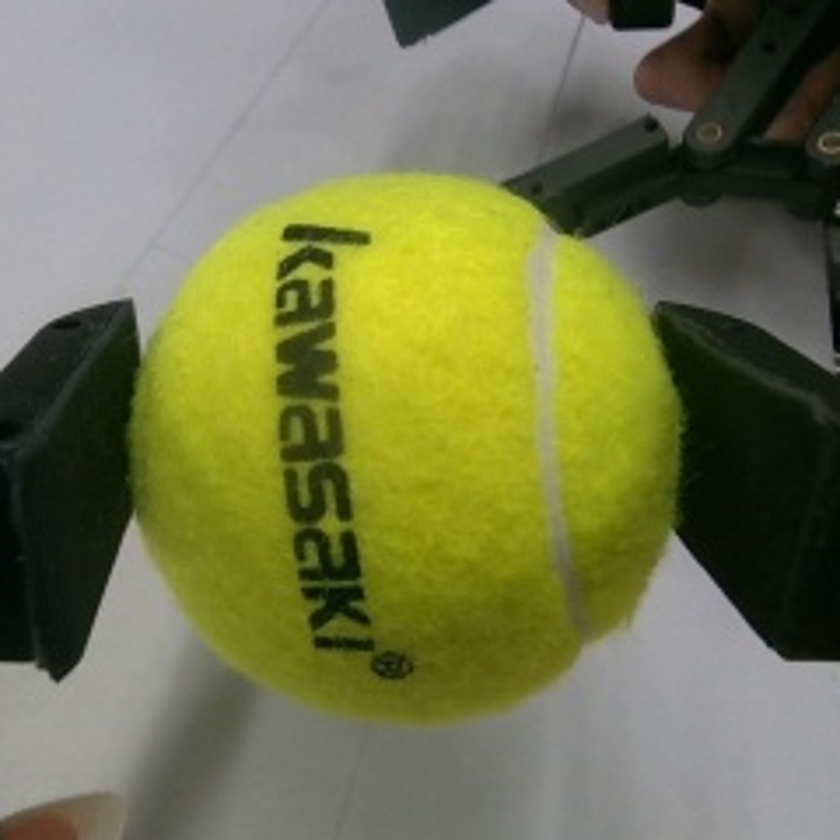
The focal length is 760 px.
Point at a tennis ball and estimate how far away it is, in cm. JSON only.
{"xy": [407, 407], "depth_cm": 6.2}
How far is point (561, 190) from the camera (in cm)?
16.3
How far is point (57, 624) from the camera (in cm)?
7.6
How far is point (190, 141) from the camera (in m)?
0.226
